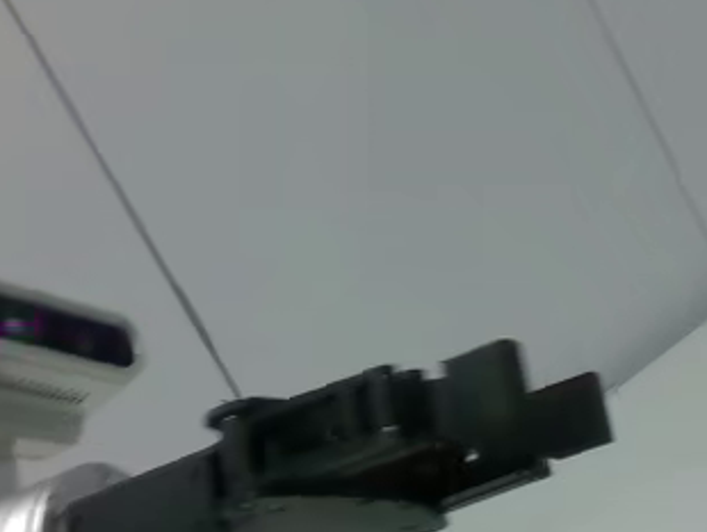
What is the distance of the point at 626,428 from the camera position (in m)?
0.901

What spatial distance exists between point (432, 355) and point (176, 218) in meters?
0.204

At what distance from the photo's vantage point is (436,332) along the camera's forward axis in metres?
0.972

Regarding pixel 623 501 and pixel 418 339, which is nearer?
pixel 623 501

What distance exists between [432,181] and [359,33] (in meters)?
0.115

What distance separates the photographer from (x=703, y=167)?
107.2 cm

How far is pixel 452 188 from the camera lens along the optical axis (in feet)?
3.234

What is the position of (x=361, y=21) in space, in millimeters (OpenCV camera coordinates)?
(6, -170, 965)

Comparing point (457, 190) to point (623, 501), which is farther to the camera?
point (457, 190)

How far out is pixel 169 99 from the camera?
911 millimetres

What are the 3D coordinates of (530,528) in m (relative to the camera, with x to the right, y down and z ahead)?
(0.106, 0.157, 0.819)

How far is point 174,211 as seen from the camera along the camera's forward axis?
0.908m

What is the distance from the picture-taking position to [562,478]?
87.0cm

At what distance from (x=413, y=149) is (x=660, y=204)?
21.2 centimetres

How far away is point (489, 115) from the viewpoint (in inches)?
39.40

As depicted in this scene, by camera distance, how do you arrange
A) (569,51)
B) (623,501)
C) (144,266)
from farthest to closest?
(569,51)
(144,266)
(623,501)

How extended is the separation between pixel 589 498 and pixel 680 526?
11.7cm

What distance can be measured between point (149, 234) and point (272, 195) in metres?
0.088

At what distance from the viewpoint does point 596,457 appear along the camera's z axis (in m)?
0.873

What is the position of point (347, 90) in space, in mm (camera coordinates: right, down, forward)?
(-4, -122, 959)

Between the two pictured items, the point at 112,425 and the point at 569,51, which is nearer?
the point at 112,425

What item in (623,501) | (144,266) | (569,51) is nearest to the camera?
(623,501)

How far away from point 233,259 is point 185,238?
0.114 feet
